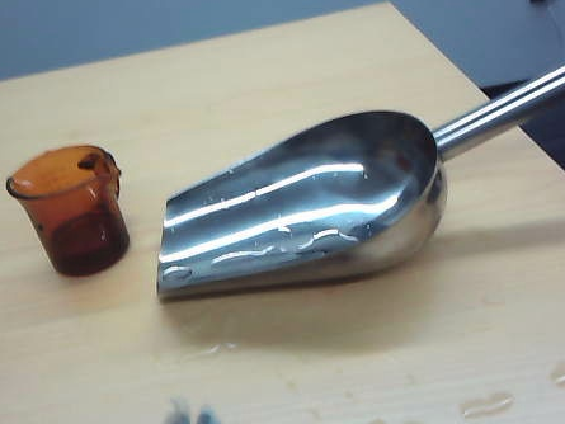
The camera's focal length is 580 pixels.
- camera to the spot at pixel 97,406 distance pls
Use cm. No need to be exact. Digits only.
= 27
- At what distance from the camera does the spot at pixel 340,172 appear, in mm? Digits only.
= 347
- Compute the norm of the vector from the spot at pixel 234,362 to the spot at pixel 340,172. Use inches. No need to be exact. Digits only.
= 5
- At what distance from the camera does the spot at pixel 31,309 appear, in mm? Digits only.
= 330
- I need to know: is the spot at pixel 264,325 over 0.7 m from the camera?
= no
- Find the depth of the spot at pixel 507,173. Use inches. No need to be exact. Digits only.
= 15
